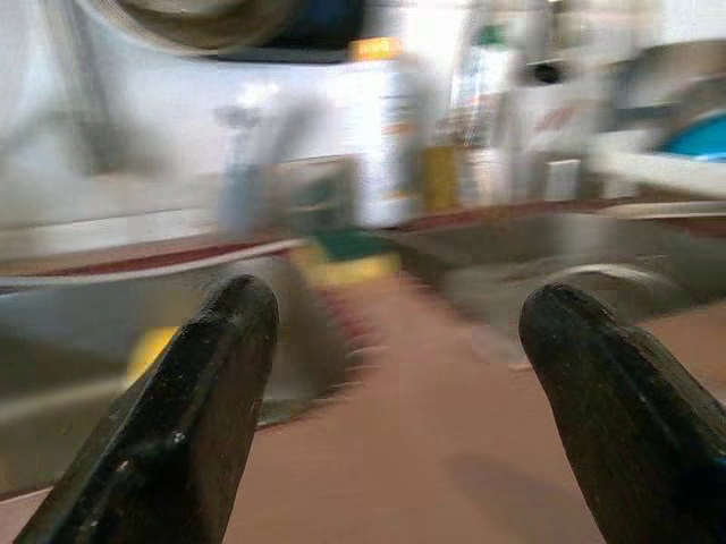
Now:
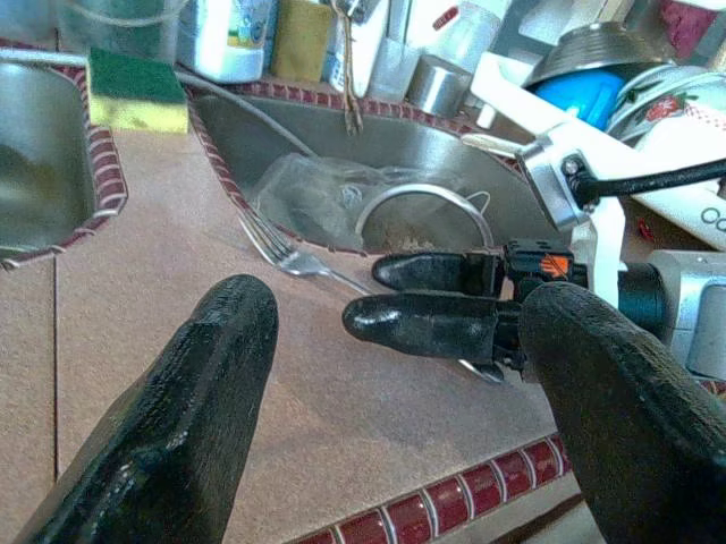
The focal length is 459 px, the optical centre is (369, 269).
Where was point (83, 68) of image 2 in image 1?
[293, 248]
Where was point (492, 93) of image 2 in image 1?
[621, 165]
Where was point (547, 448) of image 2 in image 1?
out of view
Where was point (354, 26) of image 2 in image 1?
[477, 152]
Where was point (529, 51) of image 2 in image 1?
[643, 119]
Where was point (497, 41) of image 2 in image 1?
[609, 121]
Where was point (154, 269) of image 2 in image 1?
[430, 385]
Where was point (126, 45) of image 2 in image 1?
[323, 222]
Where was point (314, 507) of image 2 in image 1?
out of view
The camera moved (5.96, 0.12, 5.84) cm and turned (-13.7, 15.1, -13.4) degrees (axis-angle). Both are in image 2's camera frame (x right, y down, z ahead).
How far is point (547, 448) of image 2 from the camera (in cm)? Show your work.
Same point in image 1: out of view, so can't triangulate
Estimated depth ≈ 20.9 cm
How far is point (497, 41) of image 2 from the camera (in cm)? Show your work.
Same point in image 1: (609, 121)
Lens distortion: small
Without the rotation = (609, 121) rotated by (13.7, -15.1, 13.4) degrees = (525, 60)
Parallax in x = 525 - 497 = 28 px
Pixels from centre = 525 - 369 = 156 px
Depth = (focal length * move right - pixels from centre * move ahead) / parallax = (459 * 5.96 - 156 * 5.84) / 28 = (2735.64 - 911.04) / 28 = 1824.6 / 28 = 65.2 cm
